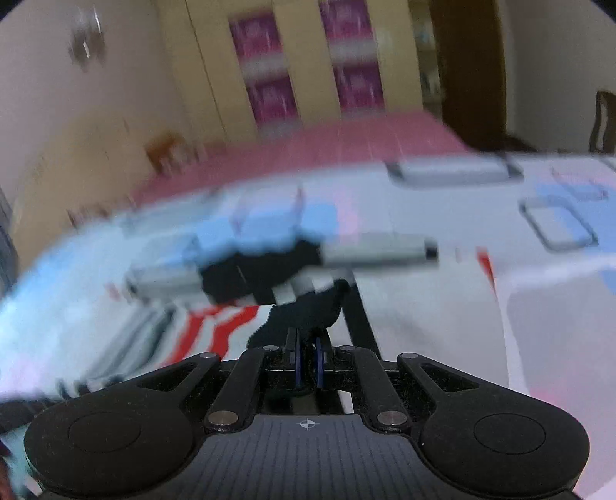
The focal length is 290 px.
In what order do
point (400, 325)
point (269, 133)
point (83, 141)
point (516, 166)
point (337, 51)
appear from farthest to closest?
point (269, 133) → point (337, 51) → point (83, 141) → point (516, 166) → point (400, 325)

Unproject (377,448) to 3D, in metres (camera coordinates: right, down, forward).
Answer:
(0.014, 0.038, 0.050)

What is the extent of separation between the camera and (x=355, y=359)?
0.088 meters

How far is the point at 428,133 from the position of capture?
1305 millimetres

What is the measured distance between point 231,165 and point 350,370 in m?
1.670

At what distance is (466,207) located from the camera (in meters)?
0.319

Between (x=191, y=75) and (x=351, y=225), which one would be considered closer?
(x=351, y=225)

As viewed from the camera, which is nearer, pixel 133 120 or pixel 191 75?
pixel 133 120

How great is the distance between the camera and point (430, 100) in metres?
2.037

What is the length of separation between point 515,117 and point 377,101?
1317 millimetres

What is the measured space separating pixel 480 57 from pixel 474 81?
0.249 m

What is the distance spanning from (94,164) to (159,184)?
18.58 inches

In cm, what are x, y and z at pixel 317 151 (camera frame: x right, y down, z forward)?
(4.0, -58.0, 138.9)

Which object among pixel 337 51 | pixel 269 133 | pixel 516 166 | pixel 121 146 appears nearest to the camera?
pixel 516 166

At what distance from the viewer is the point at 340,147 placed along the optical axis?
4.492 feet

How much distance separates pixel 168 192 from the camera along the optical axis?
1.425 meters

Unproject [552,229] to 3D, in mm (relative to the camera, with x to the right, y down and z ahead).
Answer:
(288, -43, 248)

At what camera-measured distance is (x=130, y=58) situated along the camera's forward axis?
4.303 feet

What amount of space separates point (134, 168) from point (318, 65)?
1552mm

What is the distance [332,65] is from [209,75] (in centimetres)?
100.0

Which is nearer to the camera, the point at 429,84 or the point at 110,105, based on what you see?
the point at 110,105

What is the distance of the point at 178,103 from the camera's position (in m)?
1.957

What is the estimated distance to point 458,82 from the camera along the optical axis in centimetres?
186.8
